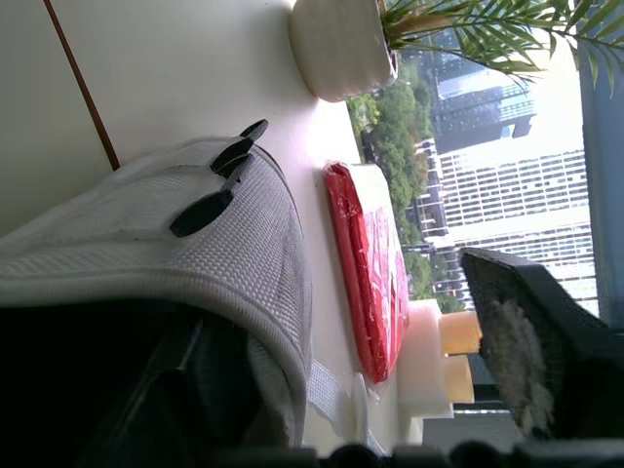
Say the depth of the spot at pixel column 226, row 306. 0.065 meters.
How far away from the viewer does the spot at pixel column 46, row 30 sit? 0.116 meters.
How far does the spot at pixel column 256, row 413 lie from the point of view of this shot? 0.079 meters.
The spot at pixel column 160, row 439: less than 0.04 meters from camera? No.
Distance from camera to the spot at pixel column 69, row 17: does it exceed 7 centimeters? Yes.
